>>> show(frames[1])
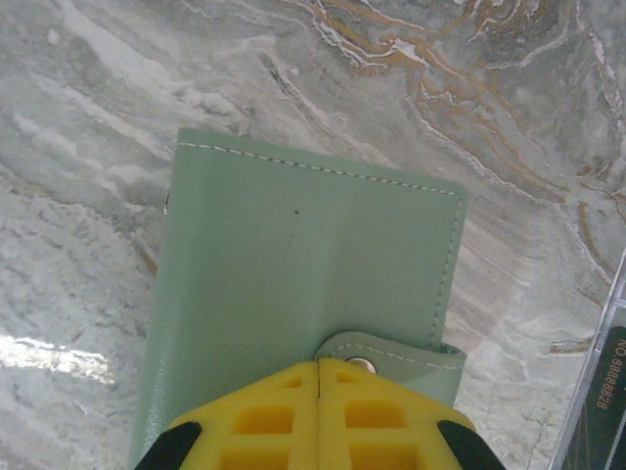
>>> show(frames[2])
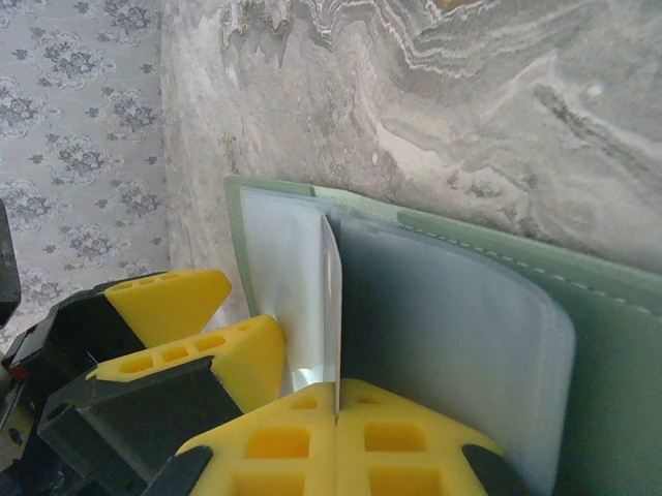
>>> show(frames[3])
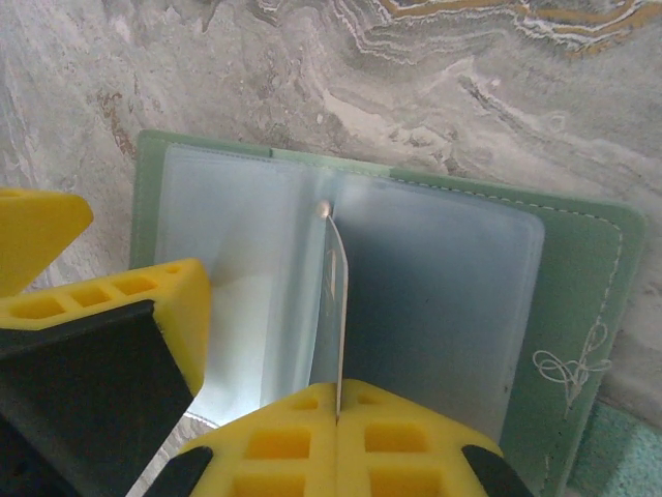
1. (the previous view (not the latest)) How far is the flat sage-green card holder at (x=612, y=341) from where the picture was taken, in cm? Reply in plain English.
The flat sage-green card holder at (x=612, y=341) has a depth from the camera of 5.4 cm.
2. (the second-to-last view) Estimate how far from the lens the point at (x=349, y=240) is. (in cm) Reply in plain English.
Along the camera's viewing axis, the point at (x=349, y=240) is 10.9 cm out.
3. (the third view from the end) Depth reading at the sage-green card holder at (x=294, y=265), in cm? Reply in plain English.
Relative to the camera, the sage-green card holder at (x=294, y=265) sits at a depth of 9.4 cm.
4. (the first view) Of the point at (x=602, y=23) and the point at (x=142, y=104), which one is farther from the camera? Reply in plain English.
Of the two, the point at (x=142, y=104) and the point at (x=602, y=23), the farther is the point at (x=602, y=23).
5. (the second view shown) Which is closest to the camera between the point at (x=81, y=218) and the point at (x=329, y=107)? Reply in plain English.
Comparing how far the point at (x=81, y=218) and the point at (x=329, y=107) are from the camera, the nearer is the point at (x=329, y=107).
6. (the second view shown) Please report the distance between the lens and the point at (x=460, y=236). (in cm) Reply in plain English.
Along the camera's viewing axis, the point at (x=460, y=236) is 7.6 cm out.
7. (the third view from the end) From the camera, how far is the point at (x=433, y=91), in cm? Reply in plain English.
The range from the camera to the point at (x=433, y=91) is 10.6 cm.
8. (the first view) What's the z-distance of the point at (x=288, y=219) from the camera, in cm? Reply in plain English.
Relative to the camera, the point at (x=288, y=219) sits at a depth of 9.2 cm.
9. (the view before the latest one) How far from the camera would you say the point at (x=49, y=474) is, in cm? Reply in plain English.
From where the picture was taken, the point at (x=49, y=474) is about 12.5 cm away.
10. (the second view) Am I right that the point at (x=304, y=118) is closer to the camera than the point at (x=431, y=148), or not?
No
